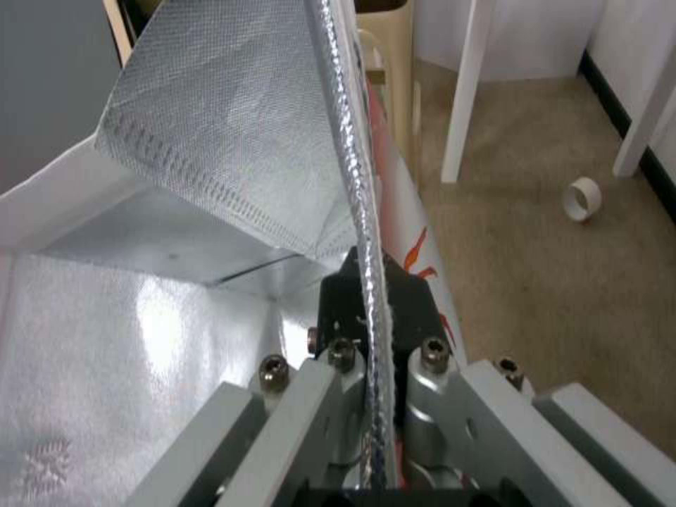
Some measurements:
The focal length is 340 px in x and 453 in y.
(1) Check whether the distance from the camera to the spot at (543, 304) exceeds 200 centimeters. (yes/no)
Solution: no
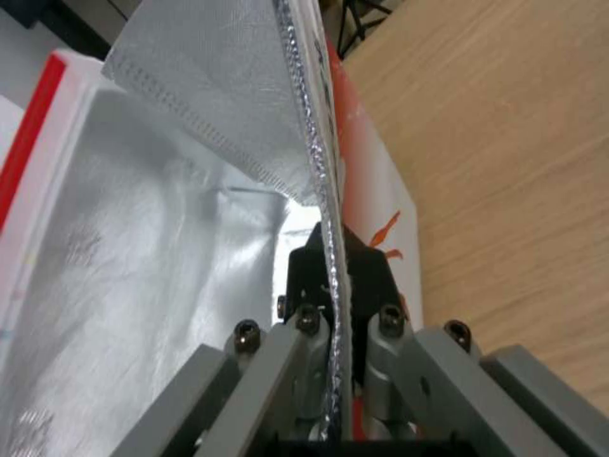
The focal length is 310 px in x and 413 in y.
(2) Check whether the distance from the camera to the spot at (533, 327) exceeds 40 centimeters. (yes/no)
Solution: no
